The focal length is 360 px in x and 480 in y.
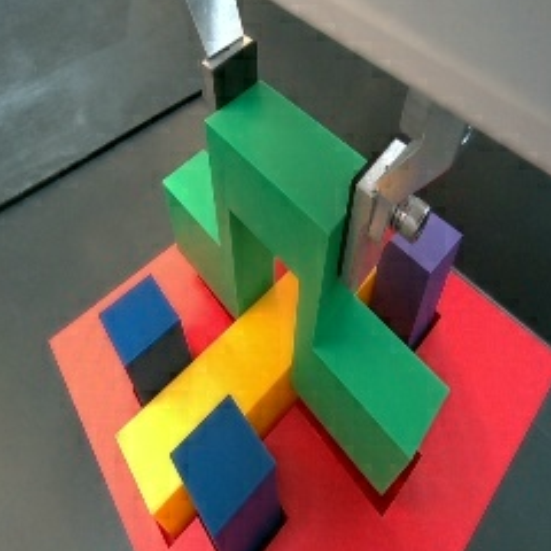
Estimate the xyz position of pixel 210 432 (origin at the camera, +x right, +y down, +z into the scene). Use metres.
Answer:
(-0.026, 0.047, 0.141)

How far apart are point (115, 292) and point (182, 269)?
4.8cm

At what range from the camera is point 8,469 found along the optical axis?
0.808 feet

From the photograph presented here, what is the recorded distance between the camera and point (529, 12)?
0.055 meters

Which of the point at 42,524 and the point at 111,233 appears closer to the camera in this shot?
the point at 42,524

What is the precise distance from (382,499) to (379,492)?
35 mm

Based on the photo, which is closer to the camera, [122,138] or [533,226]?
[533,226]

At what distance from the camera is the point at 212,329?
0.767 ft

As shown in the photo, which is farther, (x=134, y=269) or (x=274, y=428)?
(x=134, y=269)

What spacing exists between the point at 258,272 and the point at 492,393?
14.3 cm

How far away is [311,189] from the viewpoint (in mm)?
125

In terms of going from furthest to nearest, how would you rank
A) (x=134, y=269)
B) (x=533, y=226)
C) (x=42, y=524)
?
(x=134, y=269), (x=533, y=226), (x=42, y=524)

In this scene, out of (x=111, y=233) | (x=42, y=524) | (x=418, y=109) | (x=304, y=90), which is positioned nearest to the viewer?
(x=418, y=109)

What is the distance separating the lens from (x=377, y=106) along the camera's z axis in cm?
33.5

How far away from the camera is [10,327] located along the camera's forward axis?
308 millimetres

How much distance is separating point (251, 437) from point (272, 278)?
87 mm

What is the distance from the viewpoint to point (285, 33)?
394 millimetres

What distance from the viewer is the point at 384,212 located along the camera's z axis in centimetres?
10.8

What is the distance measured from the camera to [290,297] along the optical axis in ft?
0.681

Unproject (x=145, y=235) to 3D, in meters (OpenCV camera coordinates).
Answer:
(-0.130, -0.030, 0.357)

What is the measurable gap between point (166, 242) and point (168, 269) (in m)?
0.097

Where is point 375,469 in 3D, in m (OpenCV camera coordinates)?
(0.046, 0.067, 0.163)

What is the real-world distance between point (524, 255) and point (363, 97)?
17.3cm
